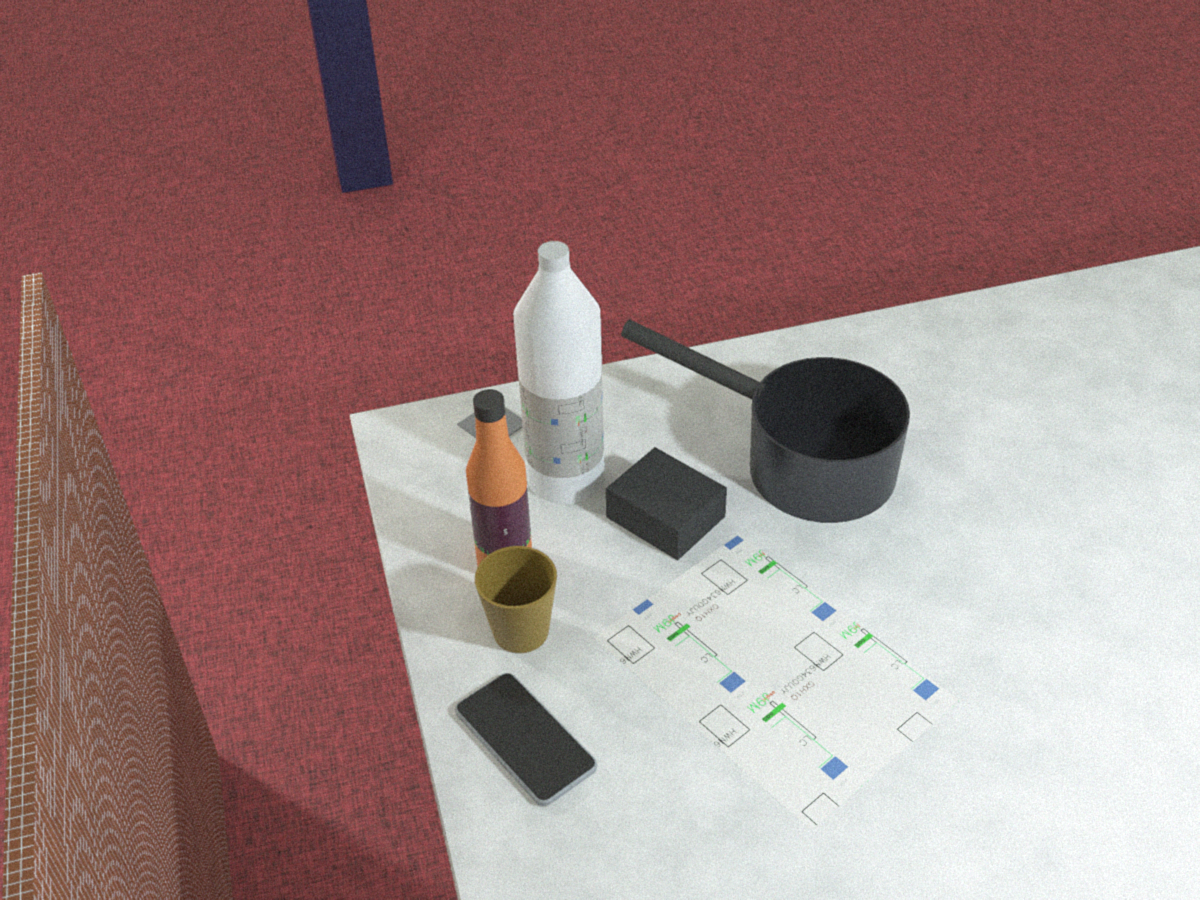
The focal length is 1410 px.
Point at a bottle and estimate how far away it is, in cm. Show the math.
Position in the image: (496, 481)
Opposite edges: (467, 479), (525, 472)
Apparent span = sqrt((525 - 467)^2 + (479 - 472)^2) = 58 px
Physical span: about 5.7 cm
Distance = focal length * physical span / apparent span = 1410 * 5.7 / 58 = 138.6 cm
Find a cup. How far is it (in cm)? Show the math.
Position in the image: (517, 586)
Opposite edges: (506, 548), (539, 646)
Apparent span = sqrt((539 - 506)^2 + (646 - 548)^2) = 103 px
Physical span: about 10.3 cm
Distance = focal length * physical span / apparent span = 1410 * 10.3 / 103 = 141.0 cm
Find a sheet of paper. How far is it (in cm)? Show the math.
Position in the image: (777, 678)
Opposite edges: (675, 579), (885, 765)
Apparent span = sqrt((885 - 675)^2 + (765 - 579)^2) = 281 px
Physical span: about 29.3 cm
Distance = focal length * physical span / apparent span = 1410 * 29.3 / 281 = 147.0 cm
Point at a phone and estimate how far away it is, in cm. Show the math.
Position in the image: (526, 739)
Opposite edges: (499, 762), (552, 714)
Apparent span = sqrt((552 - 499)^2 + (762 - 714)^2) = 72 px
Physical span: about 6.9 cm
Distance = focal length * physical span / apparent span = 1410 * 6.9 / 72 = 135.1 cm
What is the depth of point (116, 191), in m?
3.134
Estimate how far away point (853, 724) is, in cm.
134.1
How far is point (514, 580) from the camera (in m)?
1.424
